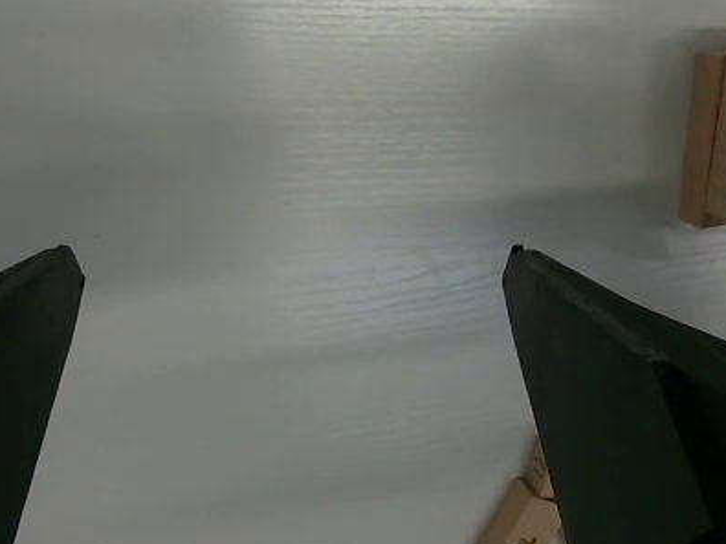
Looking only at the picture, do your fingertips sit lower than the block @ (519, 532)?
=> no
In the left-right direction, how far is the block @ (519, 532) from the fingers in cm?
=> right: 9.9
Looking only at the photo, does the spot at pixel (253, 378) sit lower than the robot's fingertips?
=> yes
